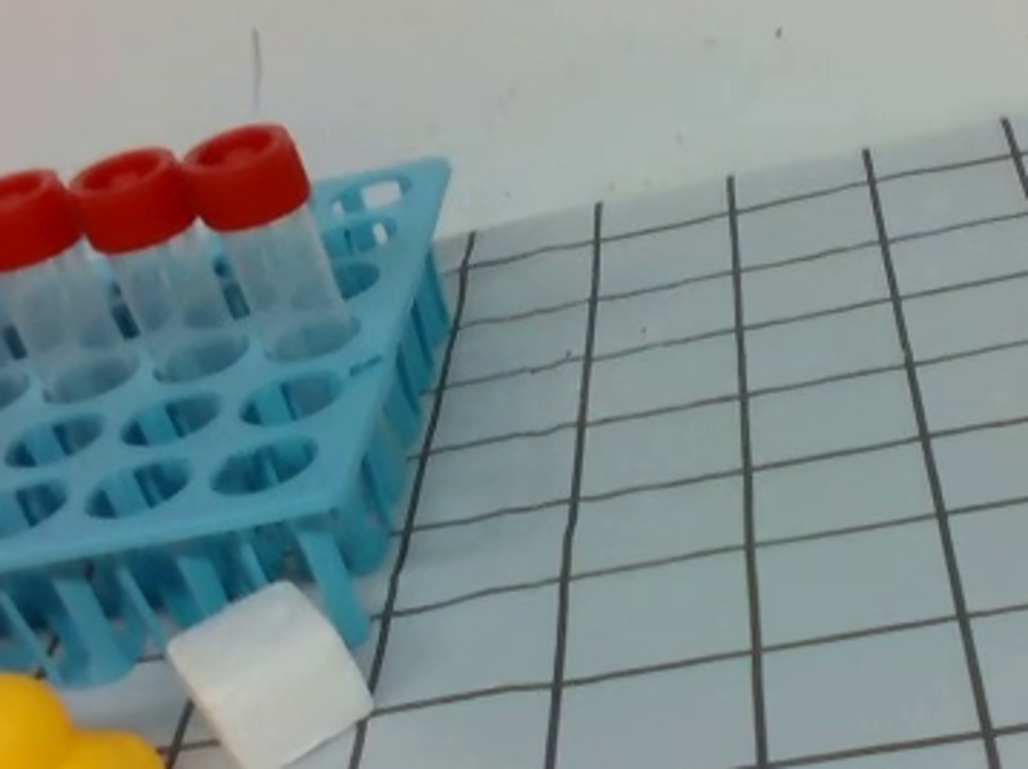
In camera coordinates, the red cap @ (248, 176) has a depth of 14.5 inches.
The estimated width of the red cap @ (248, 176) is 0.9 inches.
